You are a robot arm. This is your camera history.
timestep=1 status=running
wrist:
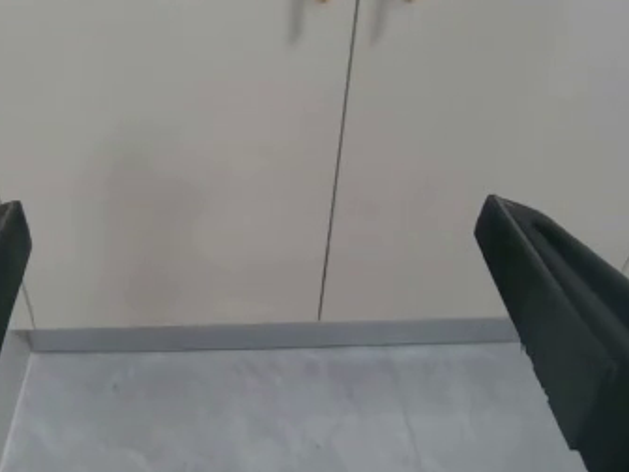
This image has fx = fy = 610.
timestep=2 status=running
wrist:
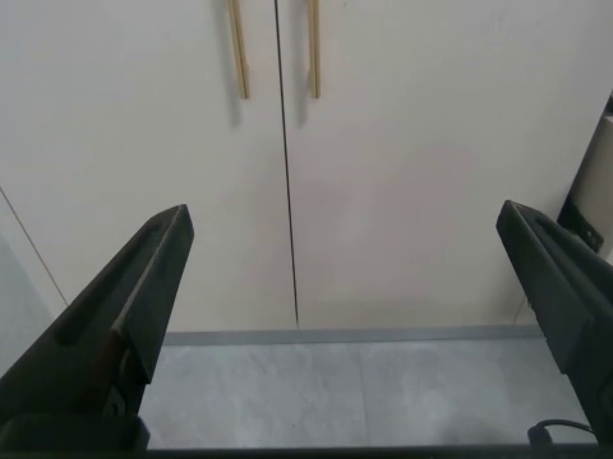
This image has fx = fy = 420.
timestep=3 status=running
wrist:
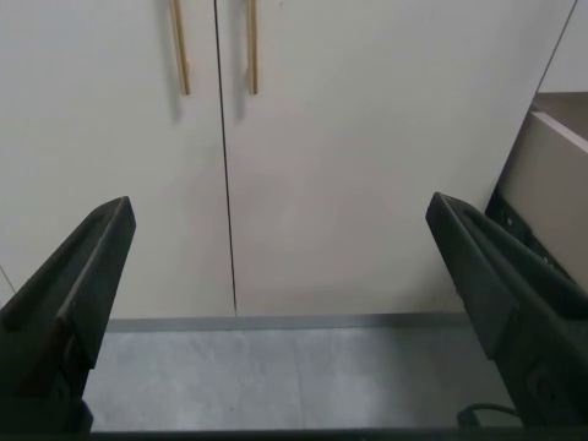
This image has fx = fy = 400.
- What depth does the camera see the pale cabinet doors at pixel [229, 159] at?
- 55.7 cm
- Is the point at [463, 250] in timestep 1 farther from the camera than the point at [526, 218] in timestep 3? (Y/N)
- Y
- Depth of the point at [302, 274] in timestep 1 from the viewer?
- 82.8 cm
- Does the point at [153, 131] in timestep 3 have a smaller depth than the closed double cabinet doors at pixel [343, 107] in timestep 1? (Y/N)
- Y
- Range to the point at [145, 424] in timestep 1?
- 83.8 cm
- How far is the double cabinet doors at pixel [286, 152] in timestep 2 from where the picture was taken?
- 55.4 cm
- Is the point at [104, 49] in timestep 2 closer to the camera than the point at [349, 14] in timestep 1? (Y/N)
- Y
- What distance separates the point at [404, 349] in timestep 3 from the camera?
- 86.1 cm
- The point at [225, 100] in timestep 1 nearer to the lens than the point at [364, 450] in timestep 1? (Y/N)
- Y
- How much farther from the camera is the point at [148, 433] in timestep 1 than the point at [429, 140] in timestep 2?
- 28.5 cm
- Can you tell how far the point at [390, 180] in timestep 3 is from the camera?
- 61.2 cm
